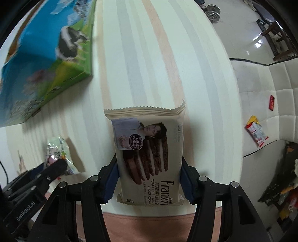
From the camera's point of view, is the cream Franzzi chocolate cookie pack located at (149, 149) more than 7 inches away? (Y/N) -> N
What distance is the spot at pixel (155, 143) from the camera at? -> I'd estimate 3.4 inches.
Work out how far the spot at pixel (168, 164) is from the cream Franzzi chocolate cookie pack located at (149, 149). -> That's roughly 0.8 inches.
